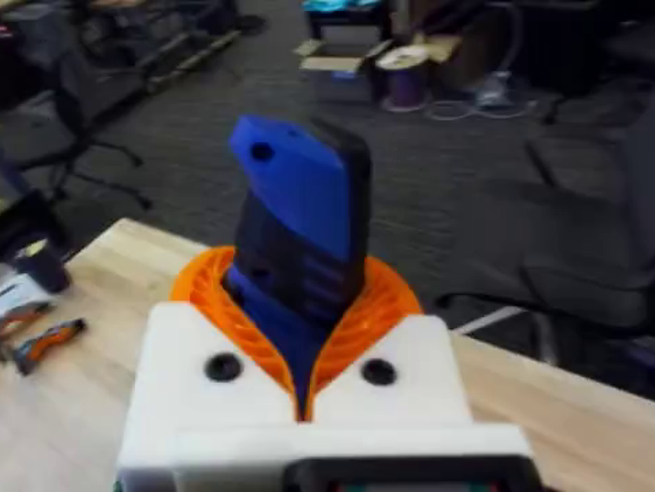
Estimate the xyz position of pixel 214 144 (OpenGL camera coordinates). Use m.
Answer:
(-0.736, 0.664, -3.206)

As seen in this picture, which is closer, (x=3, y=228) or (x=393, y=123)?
(x=3, y=228)

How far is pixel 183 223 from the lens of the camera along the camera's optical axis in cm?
259.6

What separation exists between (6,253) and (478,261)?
1845mm

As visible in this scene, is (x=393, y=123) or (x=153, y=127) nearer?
(x=393, y=123)

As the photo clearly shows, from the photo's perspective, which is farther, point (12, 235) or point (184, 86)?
point (184, 86)

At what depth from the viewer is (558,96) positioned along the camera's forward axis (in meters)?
2.872

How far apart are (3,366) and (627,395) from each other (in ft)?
2.975

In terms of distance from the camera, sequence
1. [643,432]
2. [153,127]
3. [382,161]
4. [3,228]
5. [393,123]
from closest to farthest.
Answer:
[643,432] → [3,228] → [382,161] → [393,123] → [153,127]

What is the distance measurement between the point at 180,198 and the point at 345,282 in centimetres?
276.4

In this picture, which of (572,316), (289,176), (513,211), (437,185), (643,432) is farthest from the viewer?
(437,185)

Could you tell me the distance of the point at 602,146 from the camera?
97.21 inches

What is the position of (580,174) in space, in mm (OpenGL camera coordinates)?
(1141, 326, -2337)

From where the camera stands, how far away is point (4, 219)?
1980mm

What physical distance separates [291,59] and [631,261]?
3464 millimetres

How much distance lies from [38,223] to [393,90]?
2.104 metres

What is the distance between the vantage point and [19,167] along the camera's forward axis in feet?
7.932

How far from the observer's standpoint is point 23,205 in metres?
2.042

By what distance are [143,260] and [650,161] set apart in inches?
46.06

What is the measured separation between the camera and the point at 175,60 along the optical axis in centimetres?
432.8

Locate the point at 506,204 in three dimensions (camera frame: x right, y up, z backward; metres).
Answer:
(0.511, 0.120, -1.468)

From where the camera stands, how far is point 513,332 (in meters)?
1.690

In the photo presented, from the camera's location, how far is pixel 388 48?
10.298 ft
